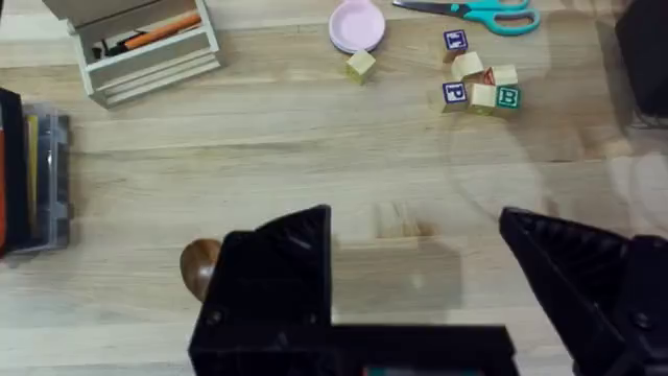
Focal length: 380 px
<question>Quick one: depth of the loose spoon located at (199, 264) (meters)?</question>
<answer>It's about 0.472 m away.</answer>
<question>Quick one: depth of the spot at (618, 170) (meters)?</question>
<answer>It's about 0.499 m away.</answer>
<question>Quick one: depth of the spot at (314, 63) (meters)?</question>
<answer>It's about 0.553 m away.</answer>
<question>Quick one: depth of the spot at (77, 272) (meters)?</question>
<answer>It's about 0.496 m away.</answer>
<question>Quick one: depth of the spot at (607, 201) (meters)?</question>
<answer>It's about 0.490 m away.</answer>
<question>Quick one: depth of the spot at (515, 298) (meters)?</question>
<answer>It's about 0.467 m away.</answer>
